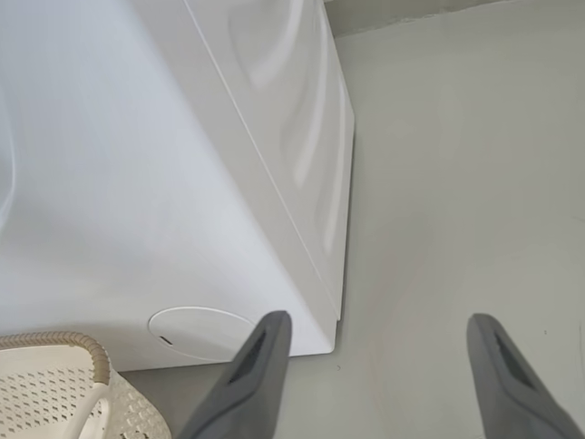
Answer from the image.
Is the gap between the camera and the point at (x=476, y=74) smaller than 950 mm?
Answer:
yes
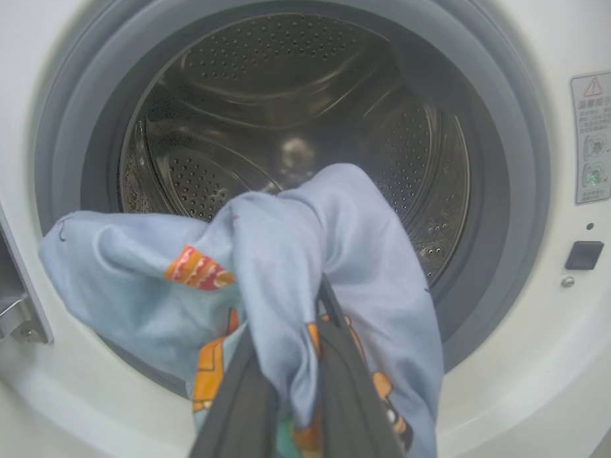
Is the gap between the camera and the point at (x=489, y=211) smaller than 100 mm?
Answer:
no
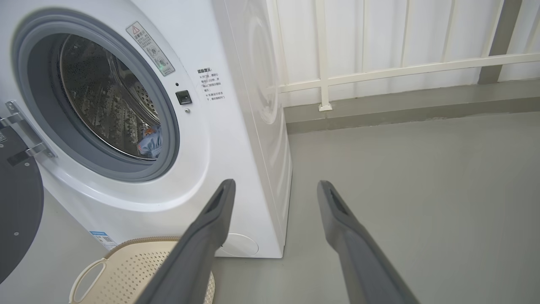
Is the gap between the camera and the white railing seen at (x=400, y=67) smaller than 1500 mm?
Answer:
yes
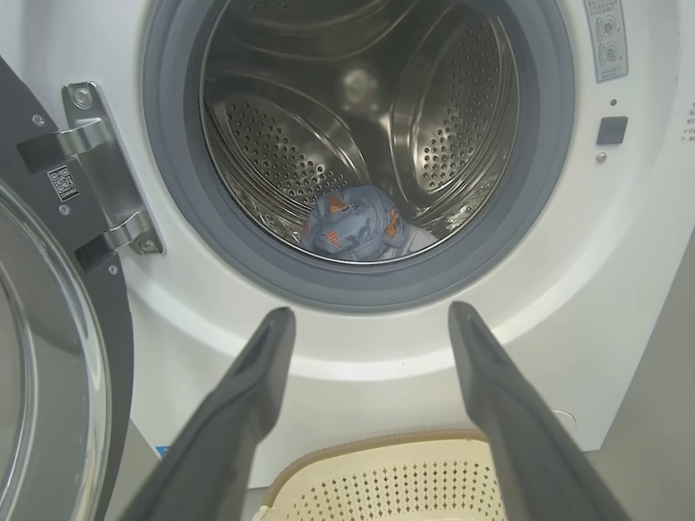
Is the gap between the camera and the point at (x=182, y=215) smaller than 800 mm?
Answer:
yes
